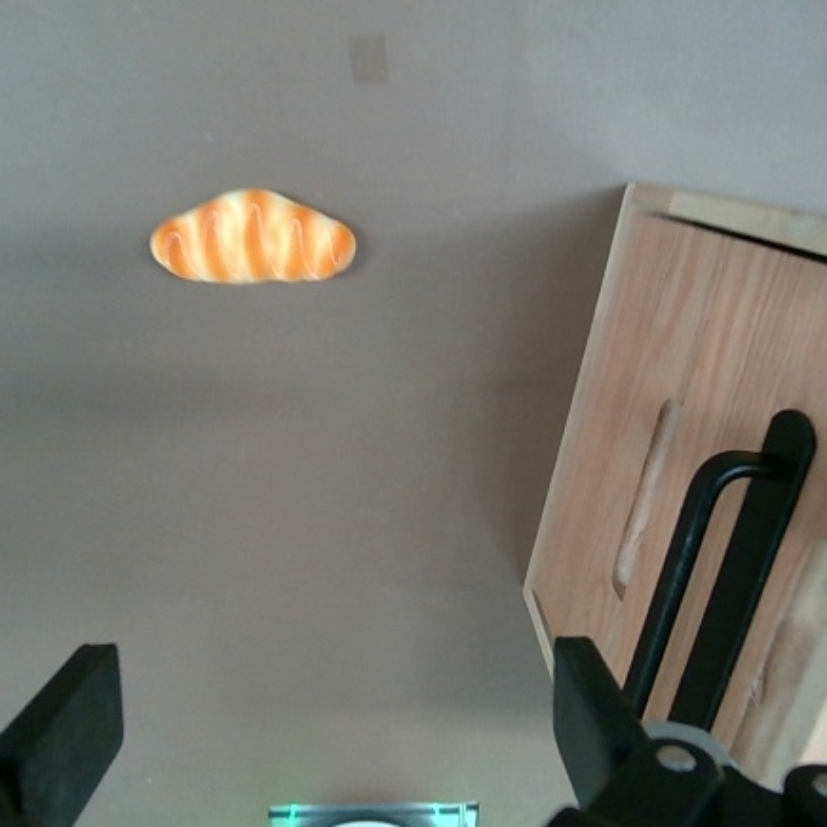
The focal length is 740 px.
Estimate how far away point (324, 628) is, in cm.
62.1
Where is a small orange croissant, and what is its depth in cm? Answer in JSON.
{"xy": [253, 240], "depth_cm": 48.4}
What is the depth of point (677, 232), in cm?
42.8
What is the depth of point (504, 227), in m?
0.522
